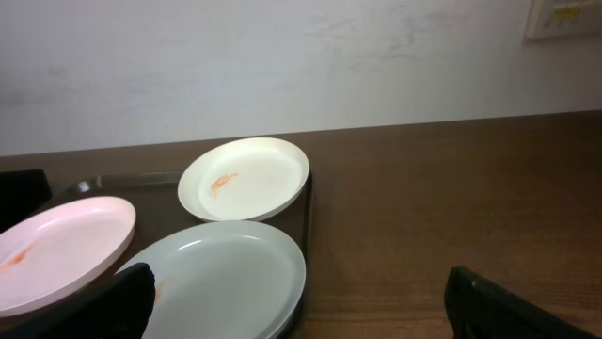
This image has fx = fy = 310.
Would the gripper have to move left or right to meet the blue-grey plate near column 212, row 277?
left
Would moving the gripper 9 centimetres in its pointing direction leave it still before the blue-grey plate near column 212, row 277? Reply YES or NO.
YES
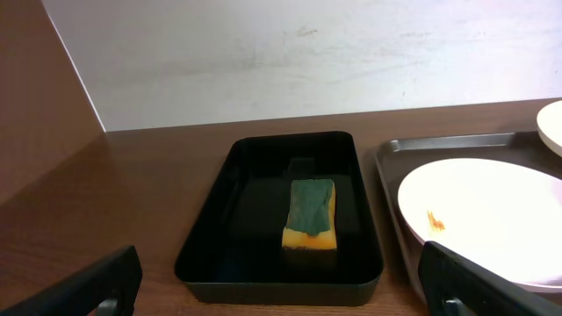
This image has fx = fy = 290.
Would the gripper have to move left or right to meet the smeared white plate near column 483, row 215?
right
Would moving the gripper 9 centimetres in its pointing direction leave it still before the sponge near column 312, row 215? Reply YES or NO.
YES
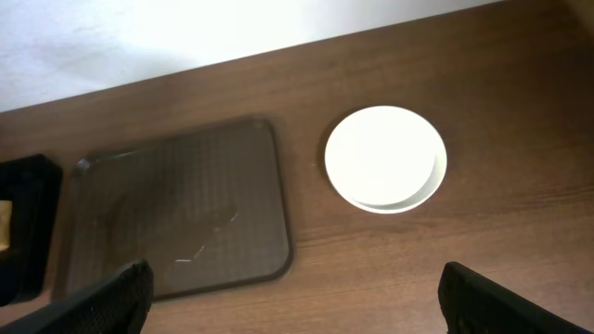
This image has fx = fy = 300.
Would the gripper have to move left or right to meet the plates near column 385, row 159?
right
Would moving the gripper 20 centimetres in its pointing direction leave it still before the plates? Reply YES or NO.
YES
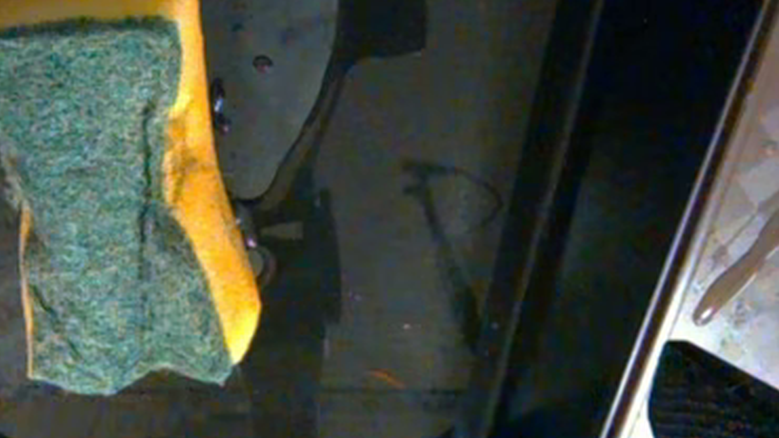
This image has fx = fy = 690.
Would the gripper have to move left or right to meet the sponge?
left
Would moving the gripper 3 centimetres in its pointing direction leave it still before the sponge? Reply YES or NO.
YES
